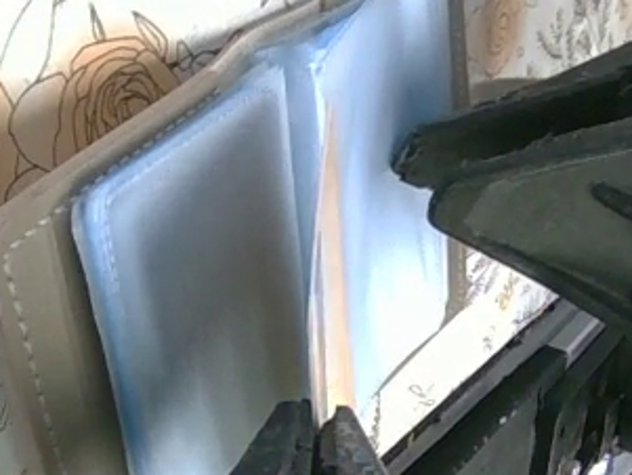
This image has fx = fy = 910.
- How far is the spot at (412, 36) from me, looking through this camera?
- approx. 20.9 cm
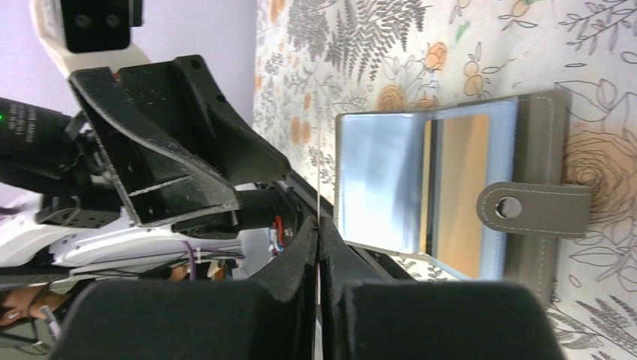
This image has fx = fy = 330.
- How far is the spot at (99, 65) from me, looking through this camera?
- approx. 21.4 cm
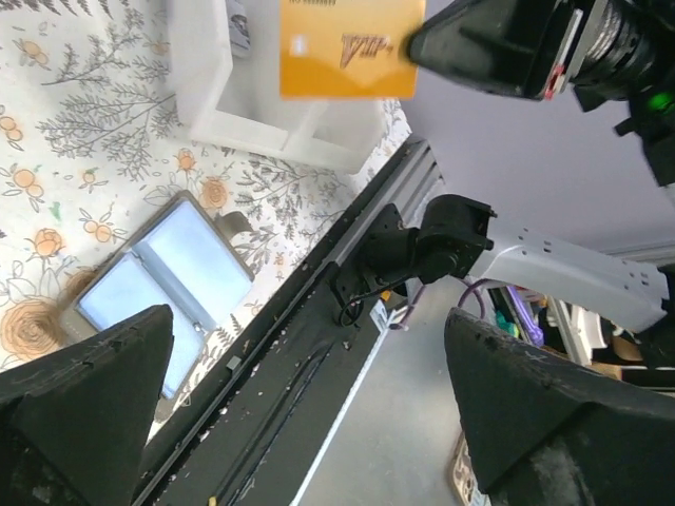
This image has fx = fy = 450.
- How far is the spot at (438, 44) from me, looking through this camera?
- approx. 25.8 cm
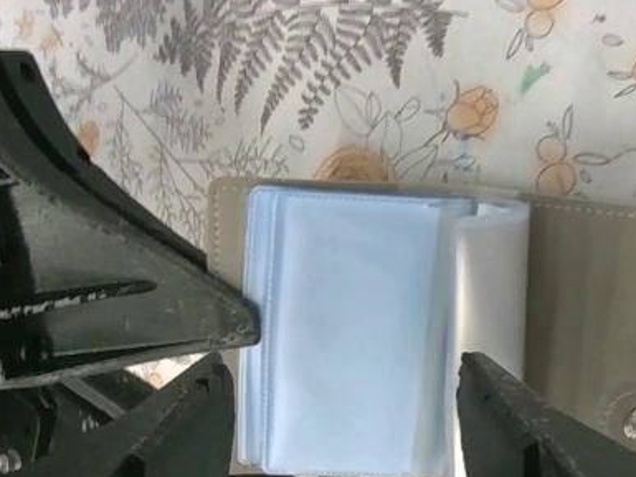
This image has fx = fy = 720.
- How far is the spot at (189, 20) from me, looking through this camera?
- approx. 33.6 cm
